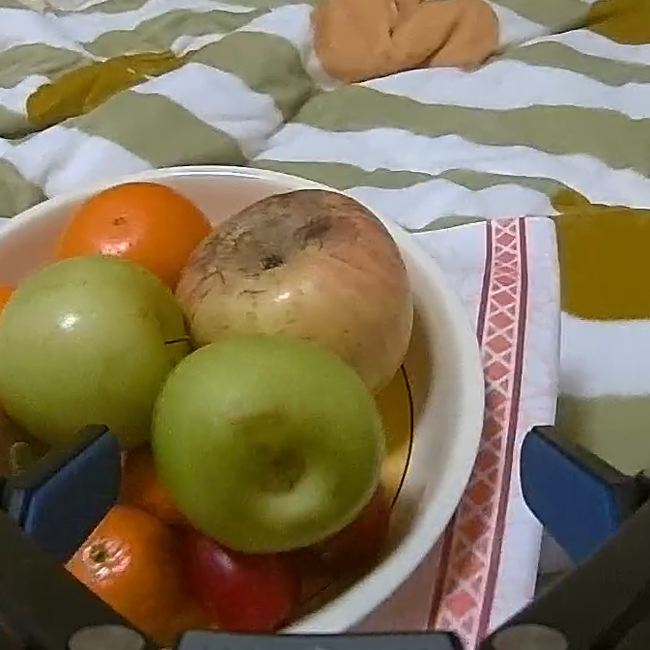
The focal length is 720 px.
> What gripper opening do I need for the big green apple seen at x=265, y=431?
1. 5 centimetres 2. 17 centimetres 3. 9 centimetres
1. 5 centimetres
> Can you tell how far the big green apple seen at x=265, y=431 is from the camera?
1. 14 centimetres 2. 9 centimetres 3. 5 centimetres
1. 14 centimetres
